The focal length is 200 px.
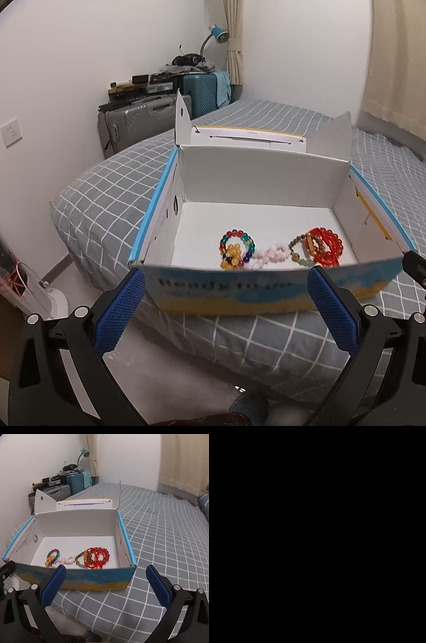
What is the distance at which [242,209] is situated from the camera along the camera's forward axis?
0.39 m

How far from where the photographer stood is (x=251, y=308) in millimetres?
214

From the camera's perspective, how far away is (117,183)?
45.0 cm

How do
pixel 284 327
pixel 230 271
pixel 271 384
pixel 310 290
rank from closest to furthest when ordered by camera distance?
pixel 310 290 < pixel 230 271 < pixel 284 327 < pixel 271 384

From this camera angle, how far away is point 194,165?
0.35 meters

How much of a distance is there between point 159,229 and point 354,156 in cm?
89.0

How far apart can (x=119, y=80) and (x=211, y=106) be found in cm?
57.2

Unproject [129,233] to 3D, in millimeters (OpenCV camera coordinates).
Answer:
(-149, 36, 335)

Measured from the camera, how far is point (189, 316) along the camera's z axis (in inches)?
10.03

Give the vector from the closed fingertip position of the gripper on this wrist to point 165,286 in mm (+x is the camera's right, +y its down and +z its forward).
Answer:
(-54, 33, 50)

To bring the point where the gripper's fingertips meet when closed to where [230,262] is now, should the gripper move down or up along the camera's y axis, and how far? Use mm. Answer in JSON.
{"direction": "down", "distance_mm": 36}

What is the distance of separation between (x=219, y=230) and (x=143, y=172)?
277mm

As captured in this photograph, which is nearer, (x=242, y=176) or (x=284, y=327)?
(x=284, y=327)

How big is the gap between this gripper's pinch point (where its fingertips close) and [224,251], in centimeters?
17.4

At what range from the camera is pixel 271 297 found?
19.4cm

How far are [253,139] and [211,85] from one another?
2.400 feet

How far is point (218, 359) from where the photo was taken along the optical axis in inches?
11.12

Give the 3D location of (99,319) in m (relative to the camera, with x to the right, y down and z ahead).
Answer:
(-0.047, 0.043, 0.064)

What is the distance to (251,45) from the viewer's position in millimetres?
1005

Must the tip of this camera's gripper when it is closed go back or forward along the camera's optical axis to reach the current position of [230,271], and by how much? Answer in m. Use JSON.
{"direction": "forward", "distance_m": 0.026}

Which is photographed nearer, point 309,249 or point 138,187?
point 309,249

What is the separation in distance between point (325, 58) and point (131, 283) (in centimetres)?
144.0

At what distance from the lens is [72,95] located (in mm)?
620

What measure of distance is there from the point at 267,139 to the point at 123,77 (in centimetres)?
82.7

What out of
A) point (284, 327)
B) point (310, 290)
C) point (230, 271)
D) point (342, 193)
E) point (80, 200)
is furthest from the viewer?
point (80, 200)

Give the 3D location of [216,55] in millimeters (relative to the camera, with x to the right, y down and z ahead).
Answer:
(6, -1124, 1120)

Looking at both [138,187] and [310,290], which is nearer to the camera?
[310,290]
